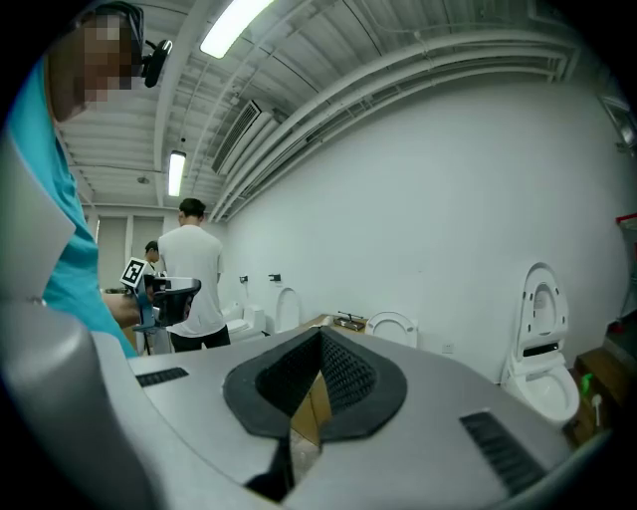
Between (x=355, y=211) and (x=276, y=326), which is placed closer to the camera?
(x=355, y=211)

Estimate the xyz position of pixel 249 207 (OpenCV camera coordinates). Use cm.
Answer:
(-138.4, -86.8, 269.5)

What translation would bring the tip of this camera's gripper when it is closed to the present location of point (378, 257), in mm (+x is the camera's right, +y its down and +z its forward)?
(489, -10, 1088)

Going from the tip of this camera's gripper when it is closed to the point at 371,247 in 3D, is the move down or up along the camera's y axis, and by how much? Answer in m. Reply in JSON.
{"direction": "up", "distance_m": 0.093}

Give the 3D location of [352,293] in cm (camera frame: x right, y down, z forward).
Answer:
(30.0, 38.1, 134.4)

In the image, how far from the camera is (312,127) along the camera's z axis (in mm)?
1231

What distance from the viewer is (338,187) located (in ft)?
4.682

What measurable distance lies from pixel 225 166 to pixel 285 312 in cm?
210.8

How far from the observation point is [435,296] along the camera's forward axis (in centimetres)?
90.3

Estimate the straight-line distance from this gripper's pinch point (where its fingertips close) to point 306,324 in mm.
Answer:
1426

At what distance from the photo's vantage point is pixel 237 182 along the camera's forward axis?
200.8 centimetres

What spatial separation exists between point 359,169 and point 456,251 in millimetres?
1055

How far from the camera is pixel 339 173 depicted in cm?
141.6

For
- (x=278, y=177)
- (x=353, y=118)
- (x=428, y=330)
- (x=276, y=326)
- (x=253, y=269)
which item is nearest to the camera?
(x=428, y=330)

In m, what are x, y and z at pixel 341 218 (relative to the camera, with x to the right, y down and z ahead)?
(0.206, -0.324, 1.414)

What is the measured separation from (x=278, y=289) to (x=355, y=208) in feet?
5.063

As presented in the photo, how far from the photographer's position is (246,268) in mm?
2788

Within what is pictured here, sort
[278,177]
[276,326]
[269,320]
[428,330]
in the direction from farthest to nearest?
[269,320] → [278,177] → [276,326] → [428,330]

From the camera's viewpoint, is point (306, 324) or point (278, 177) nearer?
point (306, 324)

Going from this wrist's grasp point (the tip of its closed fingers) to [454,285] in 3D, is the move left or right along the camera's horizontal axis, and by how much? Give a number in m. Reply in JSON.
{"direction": "right", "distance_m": 0.933}

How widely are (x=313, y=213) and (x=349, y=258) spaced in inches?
26.30

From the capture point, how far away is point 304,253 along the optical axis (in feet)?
5.732

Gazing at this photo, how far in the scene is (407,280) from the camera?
1.042 meters

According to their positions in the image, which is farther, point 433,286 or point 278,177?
point 278,177

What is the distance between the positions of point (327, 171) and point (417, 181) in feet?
3.006

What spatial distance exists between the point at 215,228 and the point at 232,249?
755 mm

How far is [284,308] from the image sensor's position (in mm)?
1596
